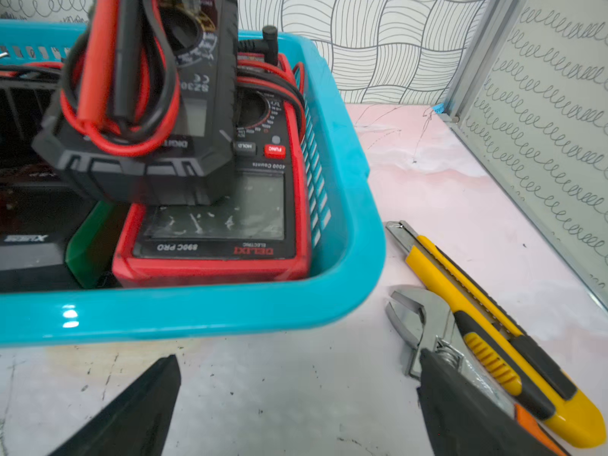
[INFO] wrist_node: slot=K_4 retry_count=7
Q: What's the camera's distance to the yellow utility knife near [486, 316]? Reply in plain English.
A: Maybe 180 mm.
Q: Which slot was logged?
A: The logged slot is K_4.
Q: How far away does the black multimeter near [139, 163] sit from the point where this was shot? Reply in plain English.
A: The black multimeter near [139, 163] sits about 87 mm away.
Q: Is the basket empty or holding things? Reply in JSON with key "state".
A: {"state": "holding things"}
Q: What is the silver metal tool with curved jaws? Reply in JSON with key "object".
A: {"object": "adjustable wrench"}
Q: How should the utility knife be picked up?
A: By its handle, away from the blade end.
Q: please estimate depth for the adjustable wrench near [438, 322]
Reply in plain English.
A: I'd say 173 mm.
